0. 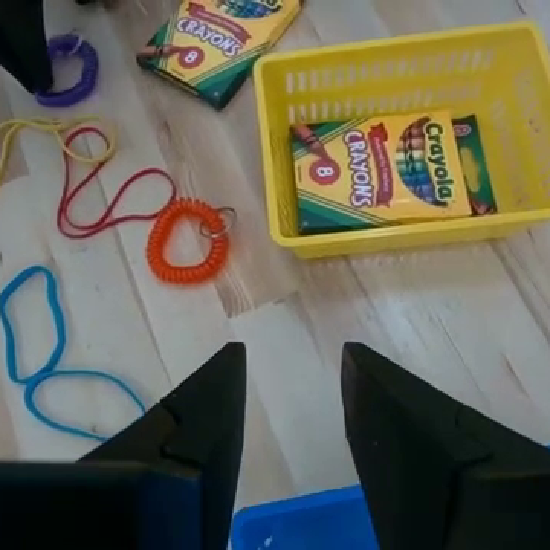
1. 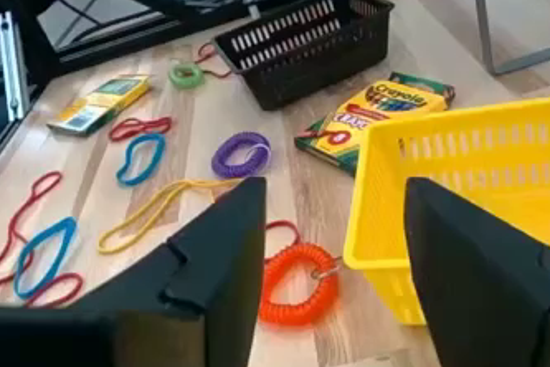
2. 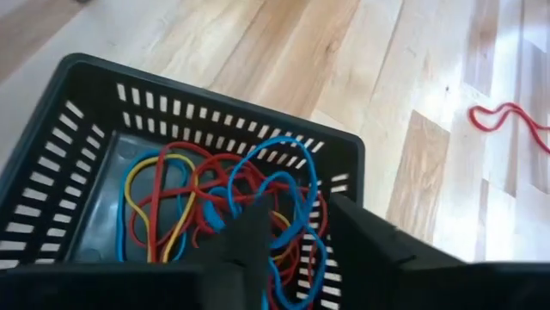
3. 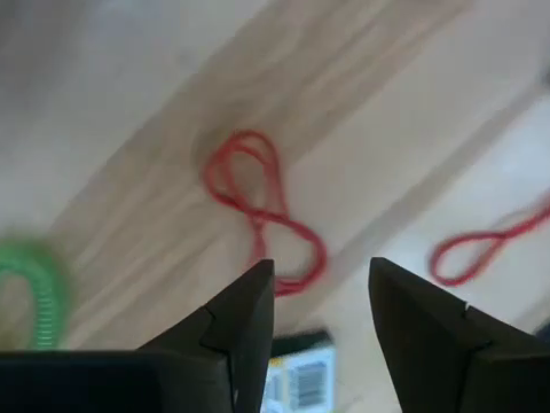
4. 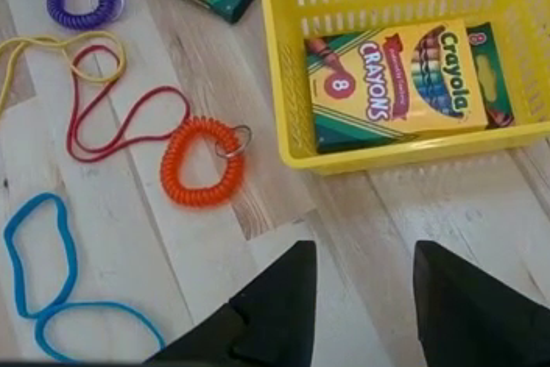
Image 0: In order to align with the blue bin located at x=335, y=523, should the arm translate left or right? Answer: Right
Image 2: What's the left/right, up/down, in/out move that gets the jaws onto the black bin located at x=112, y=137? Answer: Left 10.8 cm / up 1.0 cm / forward 6.2 cm
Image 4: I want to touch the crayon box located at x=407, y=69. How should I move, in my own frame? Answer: Right 4.1 cm / up 0.9 cm / forward 20.2 cm
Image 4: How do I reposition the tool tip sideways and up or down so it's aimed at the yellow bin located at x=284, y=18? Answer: Left 3.0 cm / up 3.8 cm
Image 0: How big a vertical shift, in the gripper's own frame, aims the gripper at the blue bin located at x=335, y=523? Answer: Down 14.8 cm
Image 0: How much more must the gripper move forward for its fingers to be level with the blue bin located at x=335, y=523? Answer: 9.4 cm
